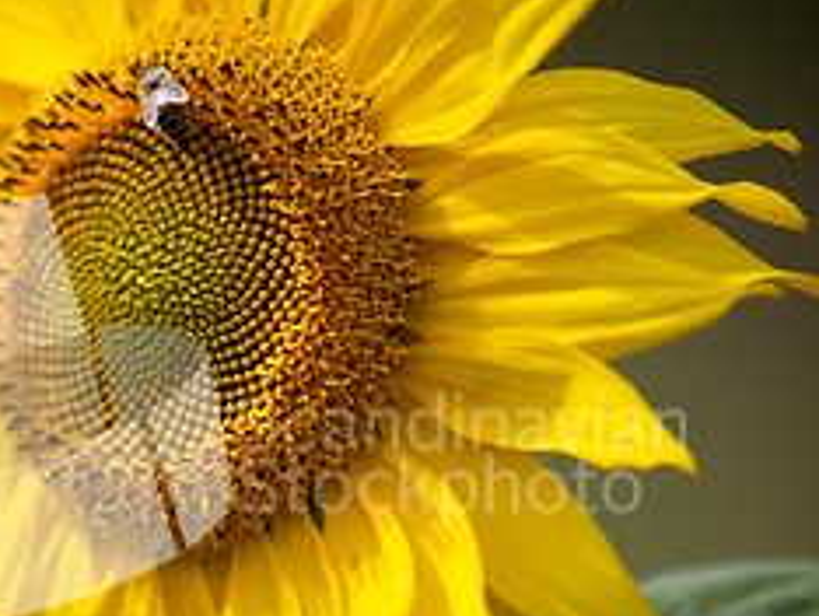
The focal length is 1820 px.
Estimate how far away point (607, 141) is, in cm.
26.7
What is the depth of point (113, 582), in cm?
30.4
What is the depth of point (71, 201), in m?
0.314
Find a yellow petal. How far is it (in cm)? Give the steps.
Pixel: (561, 190)
Edge pixels: (418, 190), (792, 204)
Span in the image = sqrt((792 - 418)^2 + (204 - 190)^2) = 374 px
Real span ≈ 5.6 cm
Depth = focal length * real span / span in the image = 1820 * 5.6 / 374 = 27.3 cm
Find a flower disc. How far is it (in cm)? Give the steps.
Pixel: (211, 260)
Edge pixels: (204, 540), (211, 22)
Span in the image = sqrt((211 - 204)^2 + (540 - 22)^2) = 518 px
Real span ≈ 8.4 cm
Depth = focal length * real span / span in the image = 1820 * 8.4 / 518 = 29.5 cm
